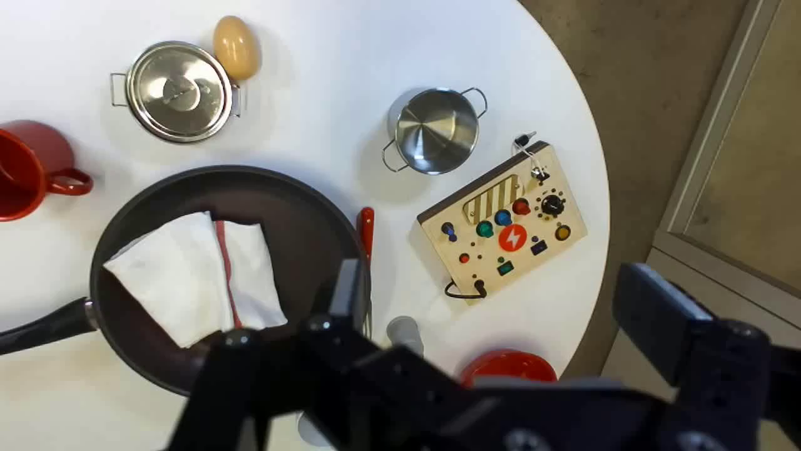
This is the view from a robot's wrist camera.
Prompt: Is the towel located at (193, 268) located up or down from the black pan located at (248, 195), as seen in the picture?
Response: down

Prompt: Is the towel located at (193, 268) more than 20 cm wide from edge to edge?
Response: No.

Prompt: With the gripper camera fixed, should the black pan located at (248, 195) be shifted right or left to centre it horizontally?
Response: right

